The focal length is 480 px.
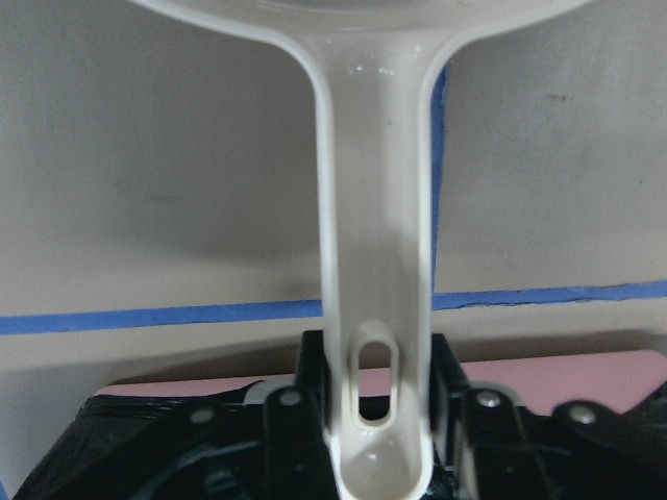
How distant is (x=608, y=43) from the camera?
193 millimetres

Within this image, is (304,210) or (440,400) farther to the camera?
(304,210)

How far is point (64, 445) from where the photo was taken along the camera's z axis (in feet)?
0.64

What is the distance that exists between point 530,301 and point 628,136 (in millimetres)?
84

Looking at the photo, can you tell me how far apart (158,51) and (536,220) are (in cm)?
17.2

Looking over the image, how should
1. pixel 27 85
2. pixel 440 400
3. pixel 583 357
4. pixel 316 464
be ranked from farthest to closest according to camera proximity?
pixel 583 357 > pixel 27 85 > pixel 440 400 > pixel 316 464

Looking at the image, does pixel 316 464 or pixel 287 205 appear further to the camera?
pixel 287 205

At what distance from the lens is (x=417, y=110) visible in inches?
5.68

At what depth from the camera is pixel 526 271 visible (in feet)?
0.74

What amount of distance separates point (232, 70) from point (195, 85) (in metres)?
0.02

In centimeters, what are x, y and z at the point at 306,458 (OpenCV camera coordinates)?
(-0.6, 3.9, 8.9)

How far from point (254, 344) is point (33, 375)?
105mm

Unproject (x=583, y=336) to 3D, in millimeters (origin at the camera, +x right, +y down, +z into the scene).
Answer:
(122, 44, 240)

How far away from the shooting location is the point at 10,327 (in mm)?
217

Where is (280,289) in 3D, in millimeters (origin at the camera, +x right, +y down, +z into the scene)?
(-26, 18, 220)

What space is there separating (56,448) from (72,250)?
81 mm

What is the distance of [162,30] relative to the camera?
18.0 cm

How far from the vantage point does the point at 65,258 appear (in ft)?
0.68

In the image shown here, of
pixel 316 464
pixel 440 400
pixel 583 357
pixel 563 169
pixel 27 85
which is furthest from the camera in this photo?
pixel 583 357

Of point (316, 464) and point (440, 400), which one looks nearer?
point (316, 464)

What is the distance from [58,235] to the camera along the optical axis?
0.20 metres

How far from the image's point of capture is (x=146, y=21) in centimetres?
17.9

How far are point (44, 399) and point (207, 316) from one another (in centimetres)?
9.2
